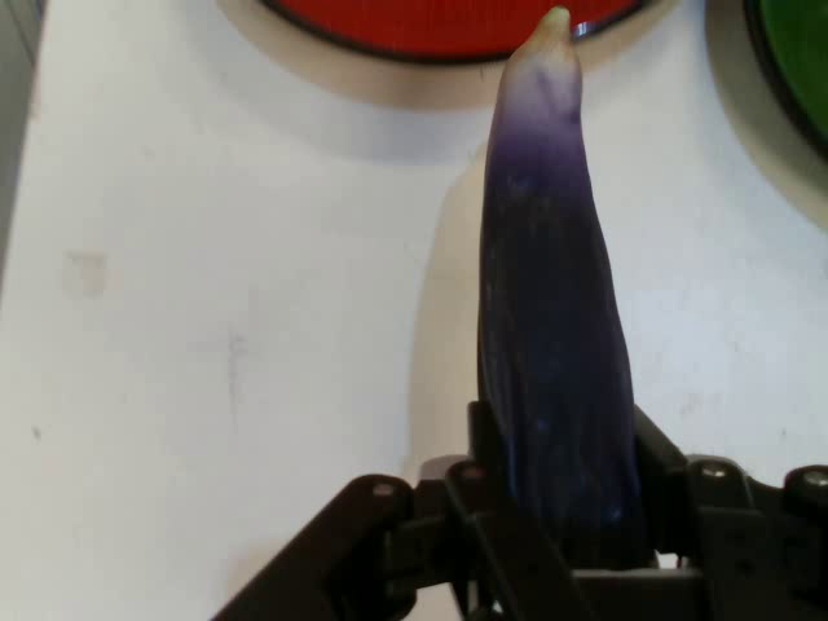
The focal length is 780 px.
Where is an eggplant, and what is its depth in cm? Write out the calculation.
Position in the image: (556, 384)
Edges: (480, 301), (612, 285)
Apparent span = sqrt((612 - 480)**2 + (301 - 285)**2) = 133 px
True span ~ 2.9 cm
Distance from the camera = focal length * true span / apparent span = 780 * 2.9 / 133 = 17.0 cm
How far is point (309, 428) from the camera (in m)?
0.315
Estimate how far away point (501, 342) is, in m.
0.170
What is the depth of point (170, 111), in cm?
34.8
